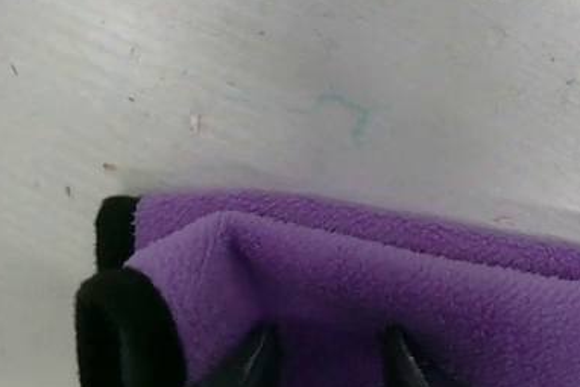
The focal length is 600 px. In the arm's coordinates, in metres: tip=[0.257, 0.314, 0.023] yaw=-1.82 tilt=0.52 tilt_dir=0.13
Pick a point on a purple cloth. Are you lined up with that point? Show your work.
Purple cloth: at (577, 339)
Going straight down, the gripper lands at: (330, 340)
Gap right in the image: about 0.058 m
Gap up in the image: about 0.008 m
Image right, in the arm's axes = (cos(yaw), sin(yaw)) = (cos(-1.82), sin(-1.82)) = (-0.247, -0.969)
Image up, in the arm's axes = (-sin(yaw), cos(yaw)) = (0.969, -0.247)
Move = gap right * image right + gap up * image up = 0.058 * (-0.247, -0.969) + 0.008 * (0.969, -0.247) = (-0.007, -0.058) m
Target = tip + move = (0.257, 0.314) + (-0.007, -0.058) = (0.250, 0.256) m
Length of the move = sqrt((-0.007)^2 + (-0.058)^2) = 0.058 m
Lined up (within 0.02 m)? 0.058 >= 0.02, so no
